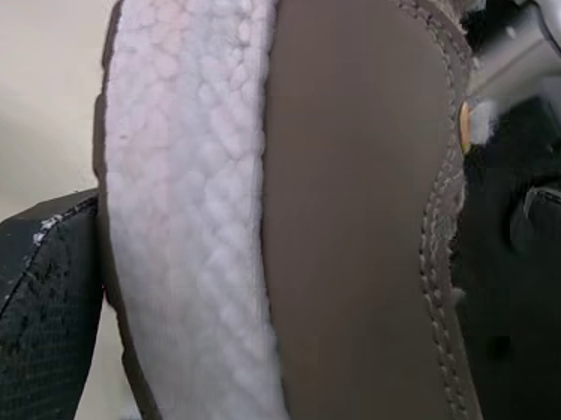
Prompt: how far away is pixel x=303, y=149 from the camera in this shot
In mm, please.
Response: 83 millimetres

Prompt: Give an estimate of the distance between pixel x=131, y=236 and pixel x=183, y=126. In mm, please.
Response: 17 millimetres

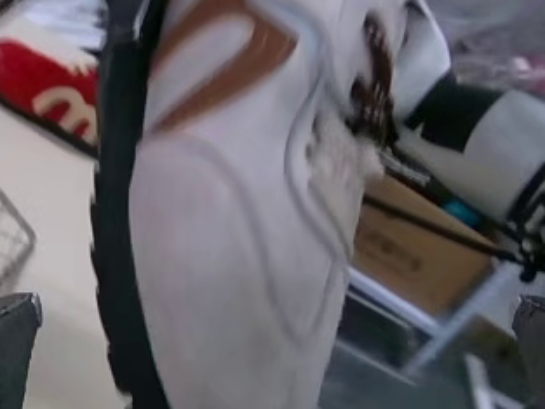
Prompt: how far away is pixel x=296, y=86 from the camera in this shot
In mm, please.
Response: 141 millimetres

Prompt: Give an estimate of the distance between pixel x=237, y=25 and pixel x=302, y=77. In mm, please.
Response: 20 millimetres

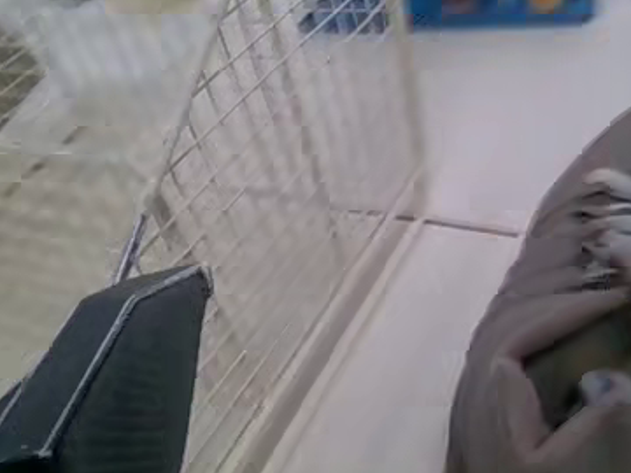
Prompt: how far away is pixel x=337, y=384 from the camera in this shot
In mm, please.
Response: 289 millimetres

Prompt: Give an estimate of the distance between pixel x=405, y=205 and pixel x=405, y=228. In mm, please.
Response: 17 millimetres

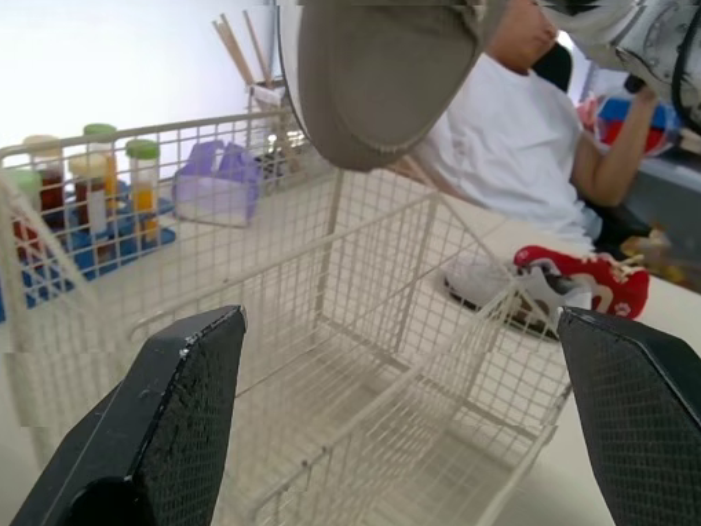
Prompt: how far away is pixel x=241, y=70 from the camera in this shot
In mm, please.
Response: 734 millimetres

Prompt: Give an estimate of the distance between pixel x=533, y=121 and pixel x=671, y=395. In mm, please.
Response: 1154 millimetres

